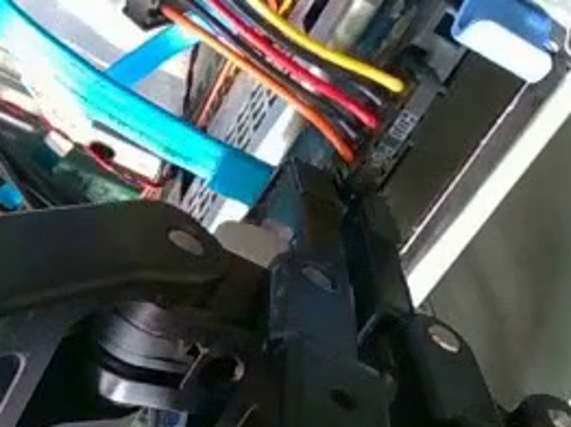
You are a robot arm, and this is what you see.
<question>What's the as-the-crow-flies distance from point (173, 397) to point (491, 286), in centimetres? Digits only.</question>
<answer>17.9</answer>
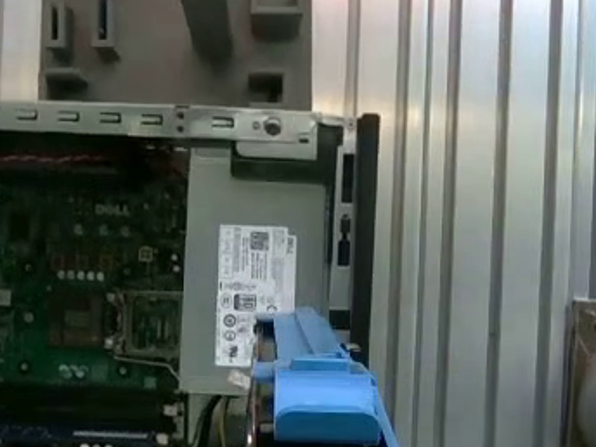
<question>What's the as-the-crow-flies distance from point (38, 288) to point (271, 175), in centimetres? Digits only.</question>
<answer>23.3</answer>
